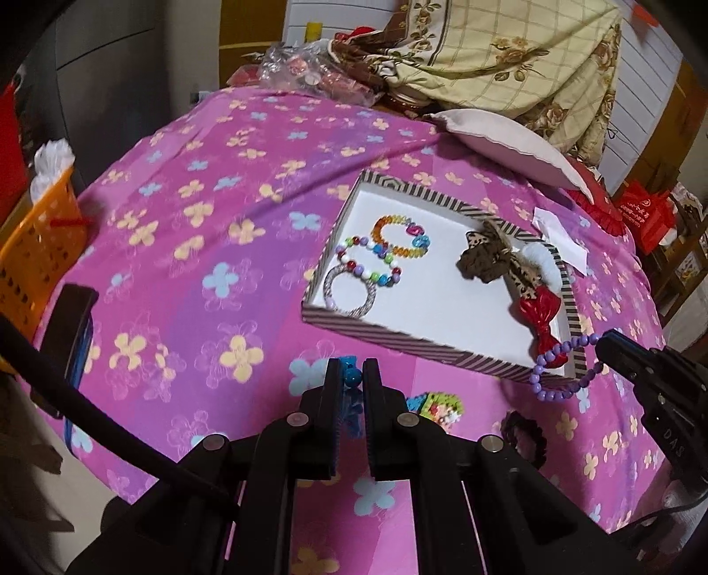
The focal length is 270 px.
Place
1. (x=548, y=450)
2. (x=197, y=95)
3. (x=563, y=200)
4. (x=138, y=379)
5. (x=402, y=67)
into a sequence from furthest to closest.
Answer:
(x=197, y=95) → (x=402, y=67) → (x=563, y=200) → (x=548, y=450) → (x=138, y=379)

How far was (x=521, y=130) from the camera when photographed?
0.453 metres

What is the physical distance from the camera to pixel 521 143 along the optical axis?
1.424ft

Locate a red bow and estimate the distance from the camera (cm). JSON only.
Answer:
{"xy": [542, 316], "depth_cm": 27.7}

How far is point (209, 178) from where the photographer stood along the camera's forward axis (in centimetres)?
34.6

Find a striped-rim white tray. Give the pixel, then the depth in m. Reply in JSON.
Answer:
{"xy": [424, 343], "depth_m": 0.222}

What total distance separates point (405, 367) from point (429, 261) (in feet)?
0.454

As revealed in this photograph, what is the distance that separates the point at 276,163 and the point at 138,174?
0.270 m

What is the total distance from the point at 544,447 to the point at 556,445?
0.085ft

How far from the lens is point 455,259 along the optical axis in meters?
0.329

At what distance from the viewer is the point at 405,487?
0.598 feet

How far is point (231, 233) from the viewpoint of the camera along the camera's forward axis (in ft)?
0.946

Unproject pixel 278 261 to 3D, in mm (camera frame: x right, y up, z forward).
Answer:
(-81, 38, 282)

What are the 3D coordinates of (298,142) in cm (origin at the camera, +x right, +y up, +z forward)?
(-10.5, 28.7, 44.0)

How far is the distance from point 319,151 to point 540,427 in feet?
1.714

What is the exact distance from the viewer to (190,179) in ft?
1.121

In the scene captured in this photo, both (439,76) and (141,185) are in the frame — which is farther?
(439,76)

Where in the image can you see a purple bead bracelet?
(564,367)

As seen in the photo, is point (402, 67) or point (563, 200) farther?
point (402, 67)

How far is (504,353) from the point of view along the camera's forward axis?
0.267 meters

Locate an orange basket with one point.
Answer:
(38,248)
